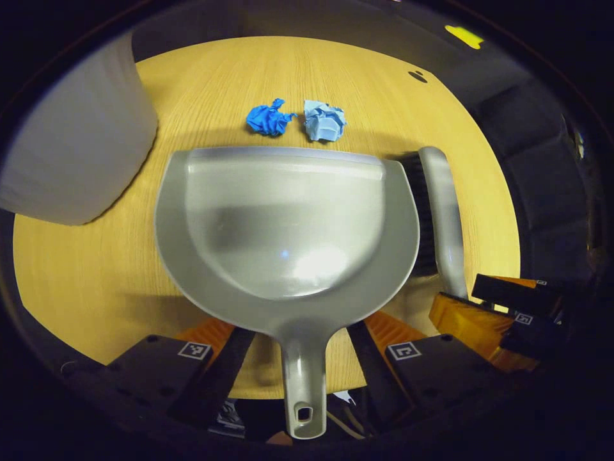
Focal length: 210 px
**Question:** Could you estimate how far the dustpan at (x=286, y=224) is from the camera? Round it. Don't use digits.
**Answer:** fifteen centimetres

**Question:** Does the spot at pixel (x=359, y=257) lie beyond 9.6 centimetres of the camera? Yes or no?
**Answer:** yes

**Question:** Taking 30 centimetres as the threshold, is the spot at pixel (x=263, y=280) beyond it from the camera? Yes or no?
**Answer:** no

